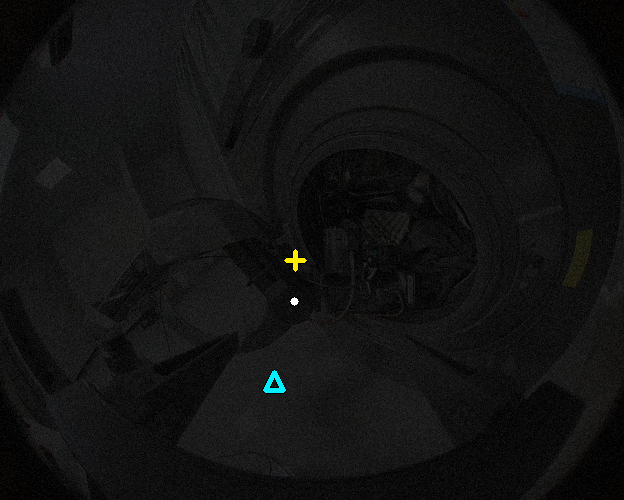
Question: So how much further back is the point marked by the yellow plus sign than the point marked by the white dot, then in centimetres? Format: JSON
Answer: {"result_cm": 15.3}

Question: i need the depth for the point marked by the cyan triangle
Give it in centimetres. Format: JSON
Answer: {"result_cm": 57.3}

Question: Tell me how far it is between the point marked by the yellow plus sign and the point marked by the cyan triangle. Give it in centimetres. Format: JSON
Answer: {"result_cm": 56.3}

